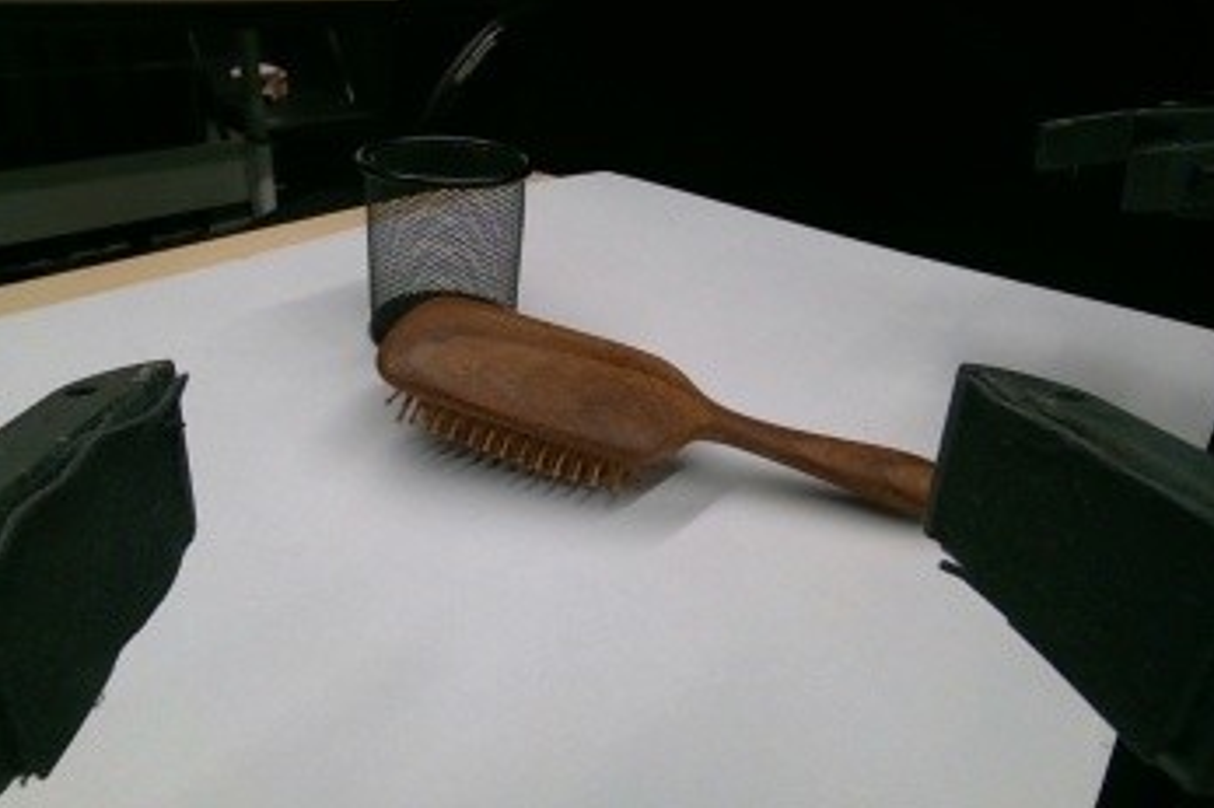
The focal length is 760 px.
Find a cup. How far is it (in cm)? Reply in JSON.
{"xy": [446, 183], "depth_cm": 34.7}
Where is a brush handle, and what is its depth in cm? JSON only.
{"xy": [883, 473], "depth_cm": 29.7}
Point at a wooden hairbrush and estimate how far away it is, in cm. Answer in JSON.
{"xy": [558, 400], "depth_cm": 29.4}
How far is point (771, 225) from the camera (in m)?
0.643
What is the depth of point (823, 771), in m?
0.212
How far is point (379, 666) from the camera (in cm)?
23.3
